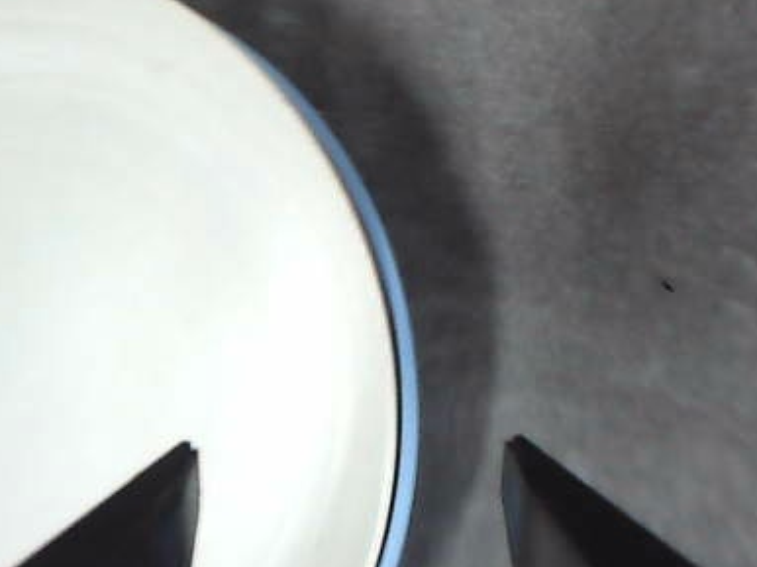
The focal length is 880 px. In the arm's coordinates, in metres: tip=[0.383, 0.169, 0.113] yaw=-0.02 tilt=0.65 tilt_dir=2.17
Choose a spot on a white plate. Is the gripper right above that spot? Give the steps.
White plate: pixel (18, 340)
Spot straight below the gripper: (491, 441)
Offset right in the image ≈ -0.122 m
Offset up in the image ≈ 0.023 m
Image right, in the arm's axes = (cos(yaw), sin(yaw)) = (cos(-0.02), sin(-0.02)) = (1.000, -0.020)
Image up, in the arm's axes = (-sin(yaw), cos(yaw)) = (0.020, 1.000)
Move = offset right * image right + offset up * image up = -0.122 * (1.000, -0.020) + 0.023 * (0.020, 1.000) = (-0.122, 0.025) m
New position = tip + move = (0.383, 0.169) + (-0.122, 0.025) = (0.261, 0.194) m
Length of the move = sqrt((-0.122)^2 + 0.025^2) = 0.125 m
Lined up (within 0.02 m)? 0.125 >= 0.02, so no
